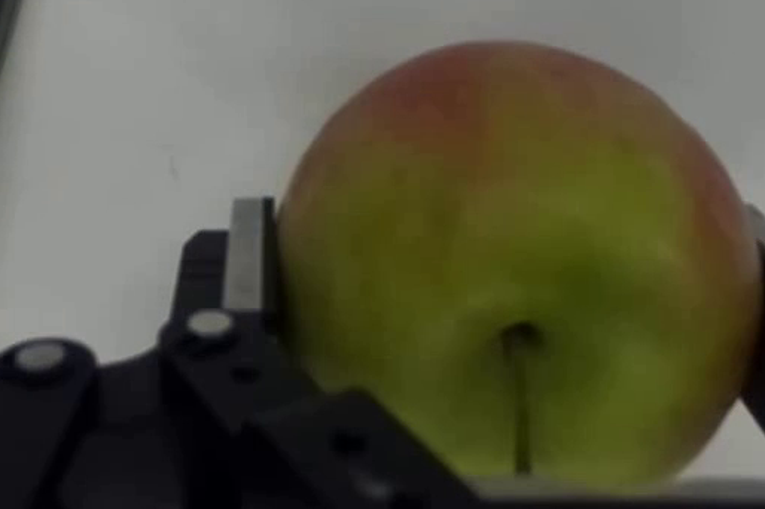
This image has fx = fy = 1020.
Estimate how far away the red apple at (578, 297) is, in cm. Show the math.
Real size ≈ 6.7 cm
Edge pixels: (322, 131), (734, 398)
Apparent size = √((734 - 322)² + (398 - 131)²) = 491 px
Distance from the camera = focal length · real size / apparent size = 1020 · 6.7 / 491 = 13.9 cm
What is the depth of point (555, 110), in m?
0.137
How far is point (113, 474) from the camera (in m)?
0.114
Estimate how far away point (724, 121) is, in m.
0.176
